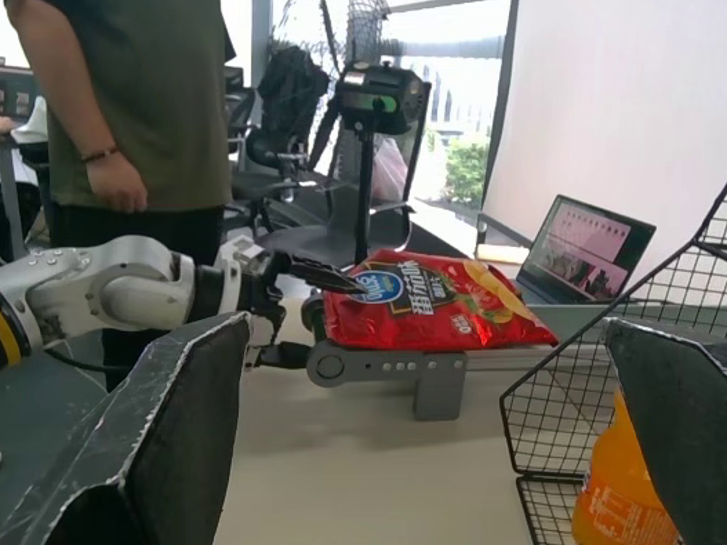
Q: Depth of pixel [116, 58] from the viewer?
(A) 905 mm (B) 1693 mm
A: (A)
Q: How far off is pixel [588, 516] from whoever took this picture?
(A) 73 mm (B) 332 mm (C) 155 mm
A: (B)
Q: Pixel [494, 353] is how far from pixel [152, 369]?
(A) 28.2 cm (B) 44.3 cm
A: (B)
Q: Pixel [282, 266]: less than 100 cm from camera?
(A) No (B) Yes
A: (B)
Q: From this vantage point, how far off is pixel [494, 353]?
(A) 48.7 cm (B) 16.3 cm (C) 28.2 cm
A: (A)
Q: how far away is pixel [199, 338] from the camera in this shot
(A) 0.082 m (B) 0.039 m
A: (A)
